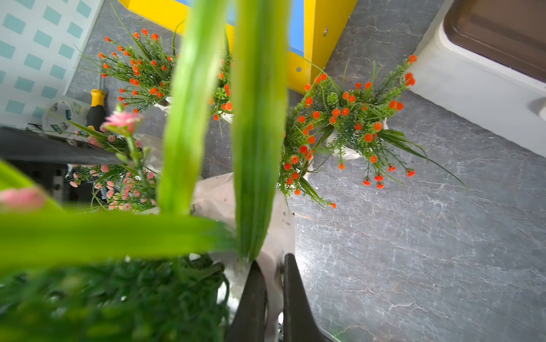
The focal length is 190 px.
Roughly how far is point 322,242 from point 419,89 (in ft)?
1.012

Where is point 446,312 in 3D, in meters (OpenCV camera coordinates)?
(0.309, 0.237, 0.331)

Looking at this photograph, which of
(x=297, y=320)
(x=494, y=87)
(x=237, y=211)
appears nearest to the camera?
(x=297, y=320)

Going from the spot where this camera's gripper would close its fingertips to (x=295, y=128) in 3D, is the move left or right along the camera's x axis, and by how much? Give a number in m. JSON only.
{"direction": "right", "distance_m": 0.032}

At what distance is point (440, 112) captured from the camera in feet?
1.134

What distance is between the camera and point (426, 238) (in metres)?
0.341

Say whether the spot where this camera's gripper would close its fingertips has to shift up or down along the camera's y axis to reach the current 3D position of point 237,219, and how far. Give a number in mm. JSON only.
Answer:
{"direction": "up", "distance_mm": 25}

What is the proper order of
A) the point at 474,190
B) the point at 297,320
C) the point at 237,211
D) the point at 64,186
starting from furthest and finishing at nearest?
the point at 474,190, the point at 64,186, the point at 237,211, the point at 297,320

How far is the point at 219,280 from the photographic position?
0.347ft

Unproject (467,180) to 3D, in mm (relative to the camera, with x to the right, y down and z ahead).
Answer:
(349, 25, 333)

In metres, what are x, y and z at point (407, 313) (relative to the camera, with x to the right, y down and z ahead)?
(0.248, 0.247, 0.342)

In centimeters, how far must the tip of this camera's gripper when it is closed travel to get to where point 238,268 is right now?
1.8

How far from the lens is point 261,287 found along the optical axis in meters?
0.076

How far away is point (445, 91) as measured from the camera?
299 millimetres

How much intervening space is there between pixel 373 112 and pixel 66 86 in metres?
0.785

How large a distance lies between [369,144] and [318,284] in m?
0.279

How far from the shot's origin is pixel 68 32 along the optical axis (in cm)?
52.0

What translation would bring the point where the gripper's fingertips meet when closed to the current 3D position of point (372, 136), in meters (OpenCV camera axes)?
(0.118, -0.081, 0.123)

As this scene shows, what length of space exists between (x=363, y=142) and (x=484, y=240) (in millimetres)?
306

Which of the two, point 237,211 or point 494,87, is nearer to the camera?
point 237,211

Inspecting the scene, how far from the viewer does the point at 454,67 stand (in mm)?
253

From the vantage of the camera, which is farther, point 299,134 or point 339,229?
point 339,229

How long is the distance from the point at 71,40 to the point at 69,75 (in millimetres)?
87

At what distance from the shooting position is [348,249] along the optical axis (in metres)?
0.364

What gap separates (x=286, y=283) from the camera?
2.98 inches

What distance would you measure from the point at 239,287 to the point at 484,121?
0.440 m

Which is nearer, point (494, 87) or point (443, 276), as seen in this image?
point (494, 87)
